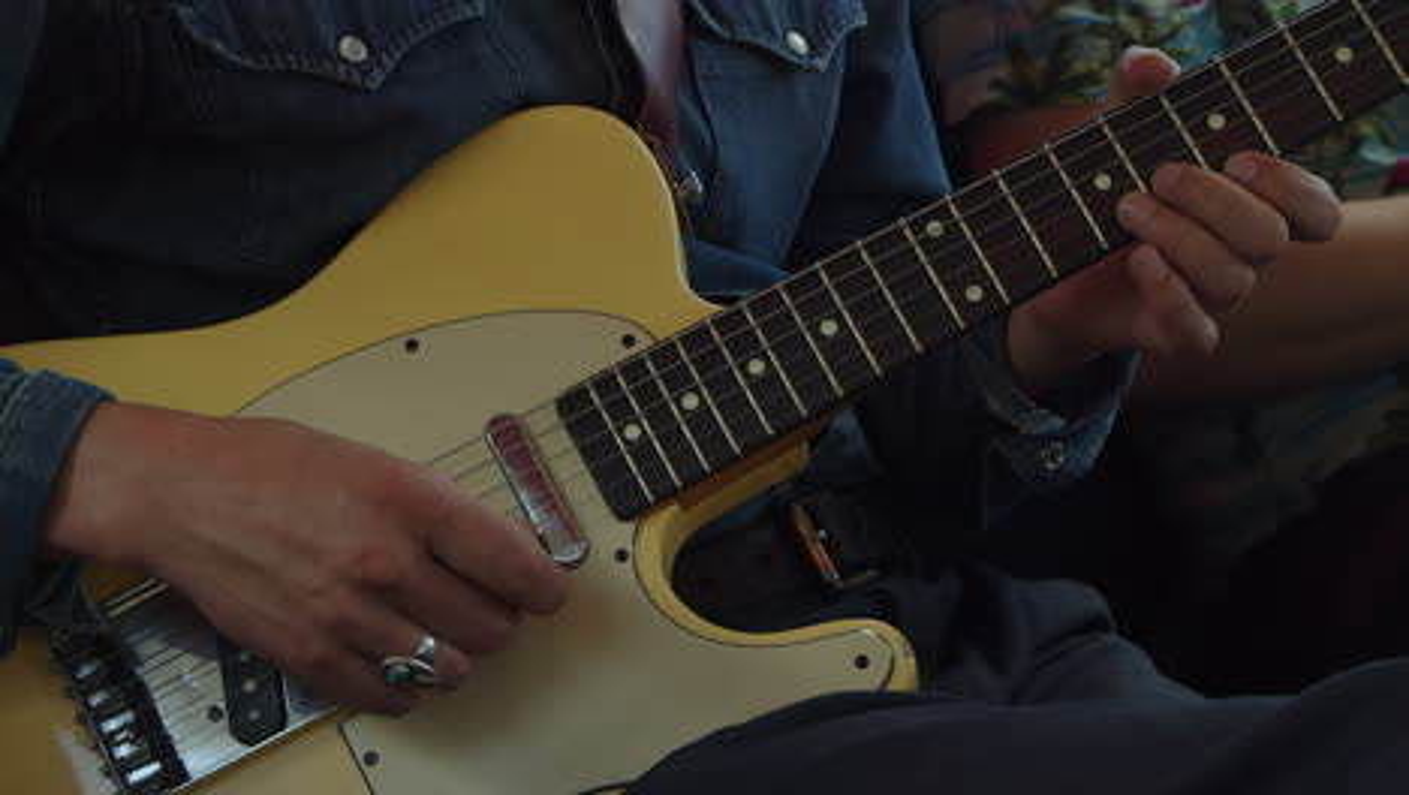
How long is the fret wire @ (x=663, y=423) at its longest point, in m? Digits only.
0.055
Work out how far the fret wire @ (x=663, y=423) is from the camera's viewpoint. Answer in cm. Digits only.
86.8
